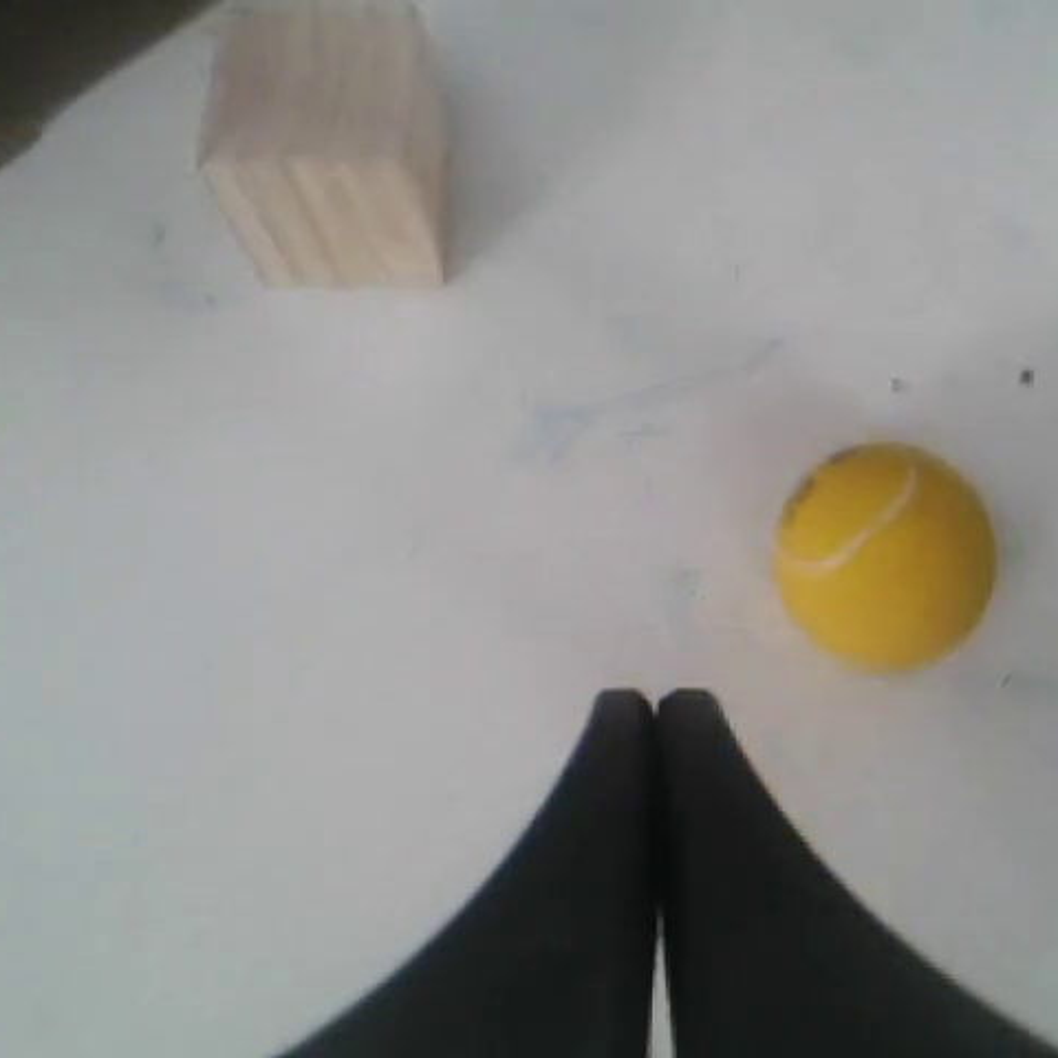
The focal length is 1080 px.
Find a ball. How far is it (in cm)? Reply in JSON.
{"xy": [884, 558], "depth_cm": 27.4}
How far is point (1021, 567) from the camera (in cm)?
33.0
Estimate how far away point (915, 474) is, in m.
0.28
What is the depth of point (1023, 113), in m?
0.41
